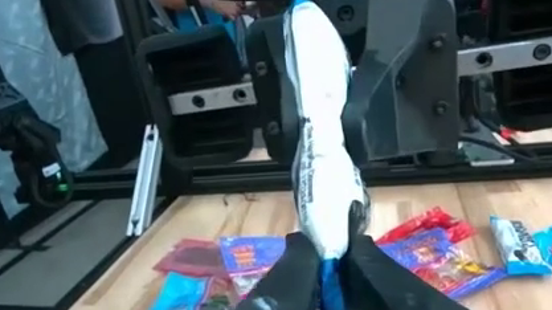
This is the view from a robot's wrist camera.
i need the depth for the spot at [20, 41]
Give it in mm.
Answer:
The distance between the lens and the spot at [20, 41] is 2474 mm.
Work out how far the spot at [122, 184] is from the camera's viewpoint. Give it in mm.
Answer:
The spot at [122, 184] has a depth from the camera of 643 mm.
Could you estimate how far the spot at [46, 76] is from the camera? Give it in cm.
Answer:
The estimated depth of the spot at [46, 76] from the camera is 263.6 cm.
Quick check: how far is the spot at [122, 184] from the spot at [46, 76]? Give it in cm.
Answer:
The straight-line distance between the spot at [122, 184] and the spot at [46, 76] is 234.3 cm.
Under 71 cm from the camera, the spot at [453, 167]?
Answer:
yes
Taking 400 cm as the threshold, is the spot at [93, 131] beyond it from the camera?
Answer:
no
